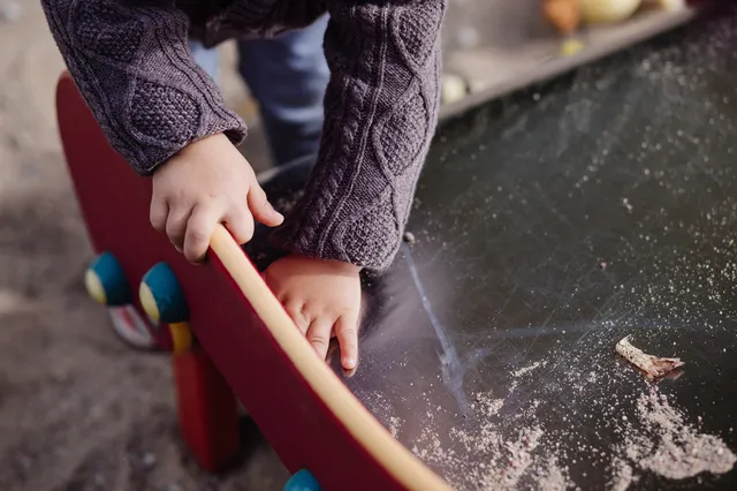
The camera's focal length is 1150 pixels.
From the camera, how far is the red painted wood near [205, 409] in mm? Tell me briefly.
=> Around 905 mm.
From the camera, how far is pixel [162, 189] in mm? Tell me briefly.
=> Around 703 mm.
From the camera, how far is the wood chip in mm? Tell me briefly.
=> Around 757 mm.
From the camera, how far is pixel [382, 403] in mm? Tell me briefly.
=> Around 732 mm.
